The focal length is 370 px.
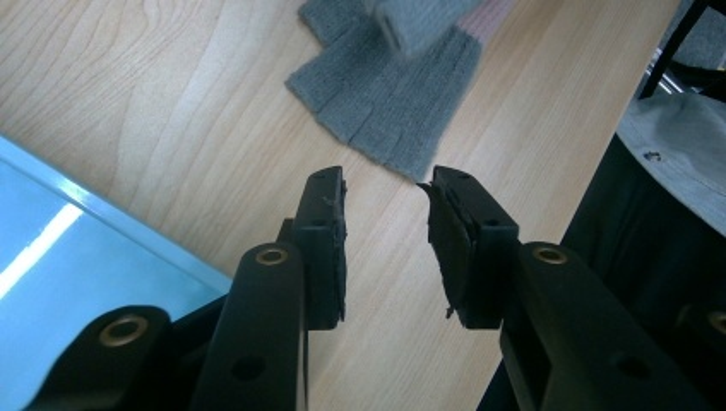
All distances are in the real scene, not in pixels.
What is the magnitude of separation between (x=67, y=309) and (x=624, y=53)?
0.386m

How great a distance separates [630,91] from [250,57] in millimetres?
269

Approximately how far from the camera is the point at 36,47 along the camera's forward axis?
0.186 meters

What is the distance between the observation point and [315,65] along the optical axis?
0.705 feet

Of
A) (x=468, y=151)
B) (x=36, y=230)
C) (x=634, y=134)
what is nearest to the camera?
(x=36, y=230)

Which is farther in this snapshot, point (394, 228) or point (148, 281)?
point (394, 228)

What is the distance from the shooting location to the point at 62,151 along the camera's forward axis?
0.602 feet

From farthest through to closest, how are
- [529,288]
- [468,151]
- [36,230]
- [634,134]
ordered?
[634,134] → [468,151] → [36,230] → [529,288]

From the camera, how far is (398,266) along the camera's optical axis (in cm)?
21.7

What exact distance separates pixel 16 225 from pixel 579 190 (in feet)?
1.053

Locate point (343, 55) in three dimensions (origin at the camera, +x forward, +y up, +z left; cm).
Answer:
(21.9, 8.9, 1.2)

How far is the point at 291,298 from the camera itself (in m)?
0.064

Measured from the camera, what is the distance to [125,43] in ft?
0.642

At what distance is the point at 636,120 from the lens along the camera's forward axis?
0.909 ft

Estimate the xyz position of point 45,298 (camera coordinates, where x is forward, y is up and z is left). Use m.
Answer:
(0.174, -0.044, 0.150)

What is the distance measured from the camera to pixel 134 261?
0.185 m

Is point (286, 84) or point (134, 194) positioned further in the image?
point (286, 84)

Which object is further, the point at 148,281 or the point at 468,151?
the point at 468,151

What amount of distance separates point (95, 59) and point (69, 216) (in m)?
0.082

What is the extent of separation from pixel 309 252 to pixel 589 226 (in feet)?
0.810

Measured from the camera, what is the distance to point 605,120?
26.3cm

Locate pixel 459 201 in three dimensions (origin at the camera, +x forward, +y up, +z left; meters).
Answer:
(0.090, 0.001, -0.023)

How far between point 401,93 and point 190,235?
145 mm
